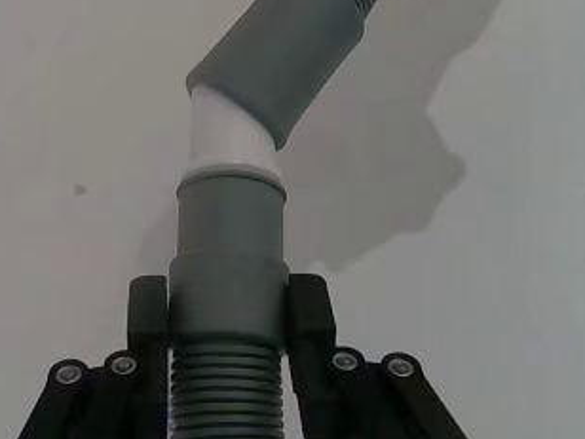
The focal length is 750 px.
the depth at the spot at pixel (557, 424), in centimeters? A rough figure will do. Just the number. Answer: 25
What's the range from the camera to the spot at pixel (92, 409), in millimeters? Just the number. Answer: 135
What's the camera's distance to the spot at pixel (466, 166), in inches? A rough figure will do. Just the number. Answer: 11
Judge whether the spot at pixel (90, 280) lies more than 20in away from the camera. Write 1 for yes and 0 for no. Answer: 0
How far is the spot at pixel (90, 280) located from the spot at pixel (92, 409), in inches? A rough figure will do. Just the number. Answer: 6
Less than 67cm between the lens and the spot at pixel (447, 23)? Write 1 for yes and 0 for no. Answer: 1
